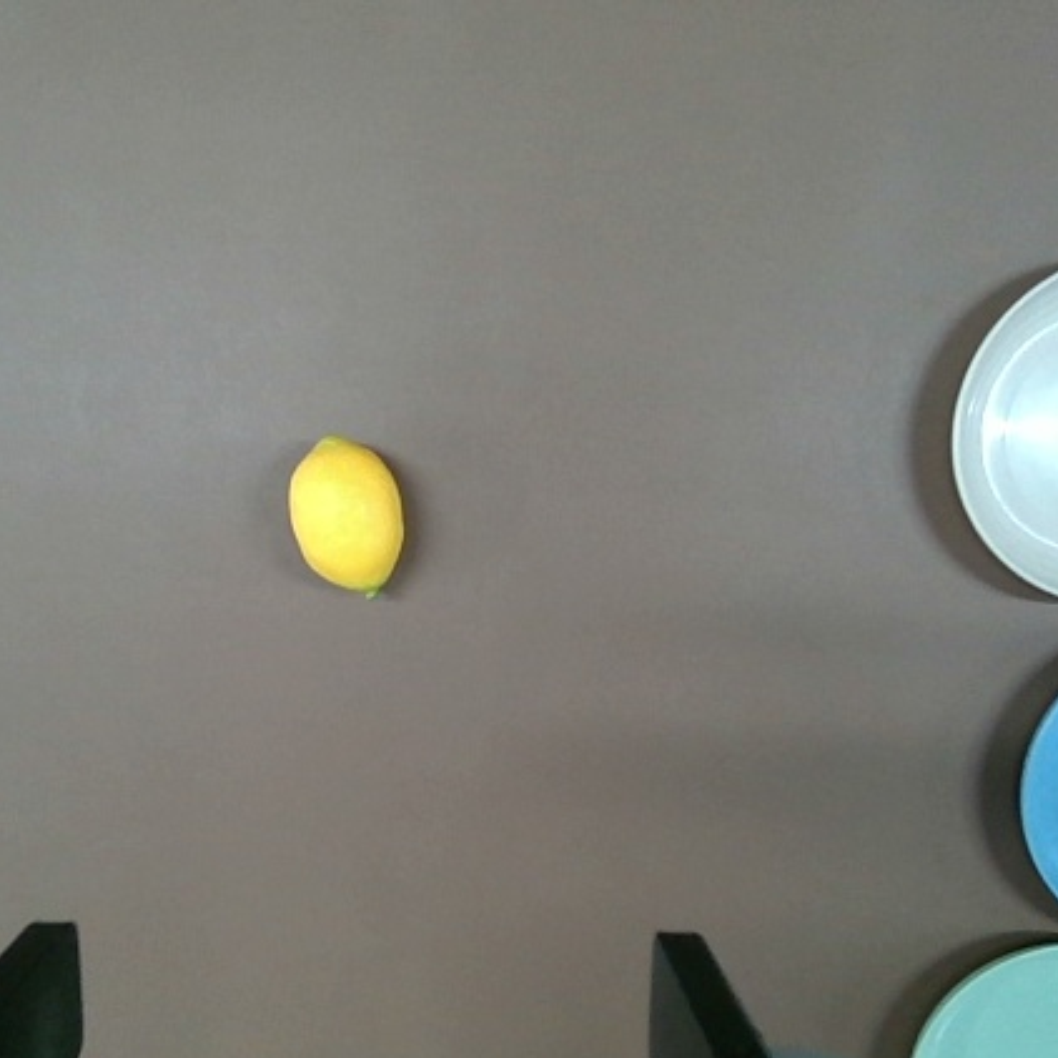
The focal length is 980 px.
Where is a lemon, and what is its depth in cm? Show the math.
Location: (347, 512)
Edge pixels: (345, 439), (345, 587)
Apparent size = 587 - 439 = 148 px
Real size ≈ 8.3 cm
Distance from the camera = focal length * real size / apparent size = 980 * 8.3 / 148 = 55.0 cm
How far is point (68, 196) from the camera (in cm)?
56.5
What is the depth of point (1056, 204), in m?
0.545
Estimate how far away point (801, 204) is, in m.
0.551
